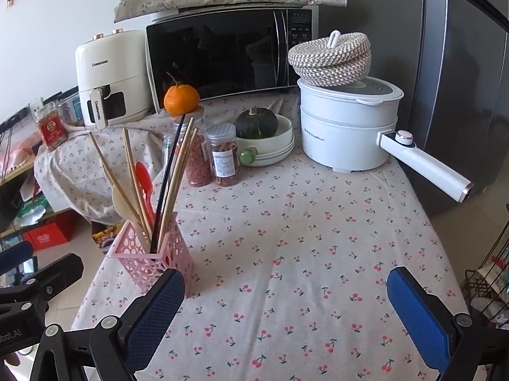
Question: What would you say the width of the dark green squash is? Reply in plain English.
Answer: The real-world width of the dark green squash is close to 9.7 cm.

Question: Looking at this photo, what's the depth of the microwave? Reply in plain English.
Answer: The microwave sits 51.8 cm from the camera.

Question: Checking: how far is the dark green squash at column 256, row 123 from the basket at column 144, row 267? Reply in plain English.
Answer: The dark green squash at column 256, row 123 and the basket at column 144, row 267 are 36.9 cm apart.

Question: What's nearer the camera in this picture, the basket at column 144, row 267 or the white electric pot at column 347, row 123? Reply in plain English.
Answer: Of the basket at column 144, row 267 and the white electric pot at column 347, row 123, the shallower in depth is the basket.

